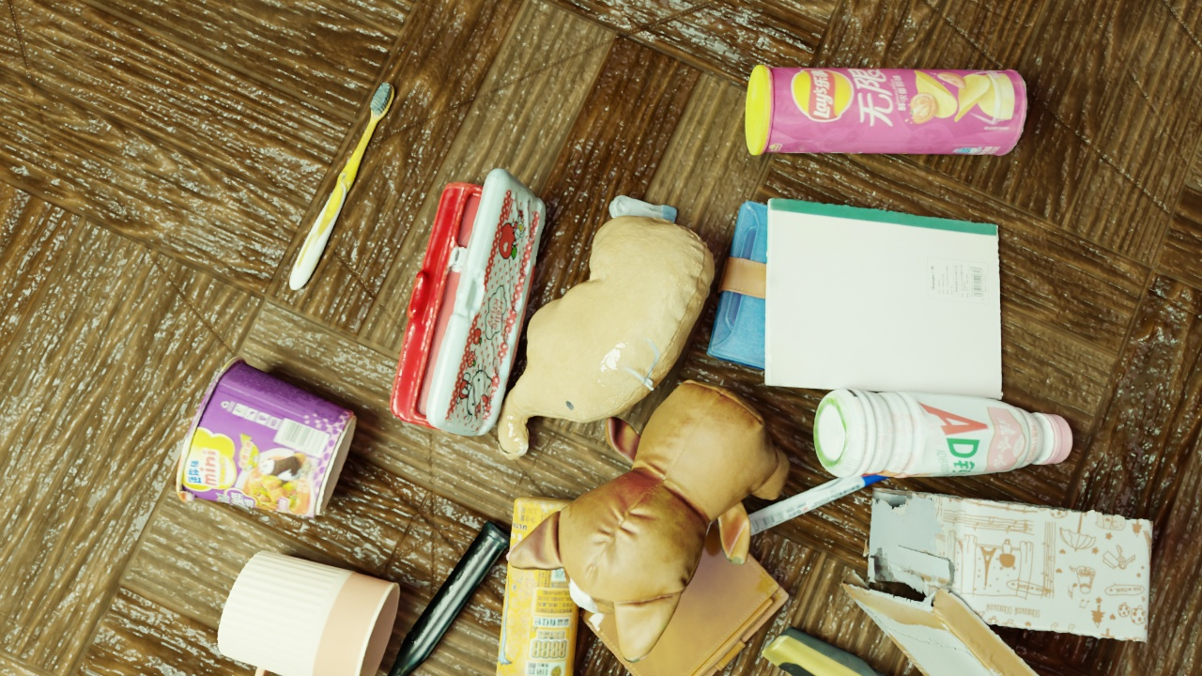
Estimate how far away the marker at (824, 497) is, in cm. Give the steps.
Edges: (750, 531), (881, 475)
True span across the line of sight ≈ 11.3 cm
Apparent span = √((881 - 750)² + (531 - 475)²) = 142 px
Focal length ≈ 860 px
Distance = focal length · true span / apparent span = 860 · 11.3 / 142 = 68.4 cm
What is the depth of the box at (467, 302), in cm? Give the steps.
Edges: (499, 169), (440, 430)
True span across the line of sight ≈ 20.6 cm
Apparent span = √((499 - 440)² + (430 - 169)²) = 268 px
Distance = focal length · true span / apparent span = 860 · 20.6 / 268 = 66.1 cm
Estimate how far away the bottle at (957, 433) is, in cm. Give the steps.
Edges: (812, 433), (1072, 433)
True span across the line of sight ≈ 20.2 cm
Apparent span = 1072 - 812 = 260 px
Distance = focal length · true span / apparent span = 860 · 20.2 / 260 = 66.8 cm
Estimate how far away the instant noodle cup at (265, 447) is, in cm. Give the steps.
Edges: (191, 423), (336, 483)
True span across the line of sight ≈ 11.8 cm
Apparent span = √((336 - 191)² + (483 - 423)²) = 157 px
Distance = focal length · true span / apparent span = 860 · 11.8 / 157 = 64.6 cm
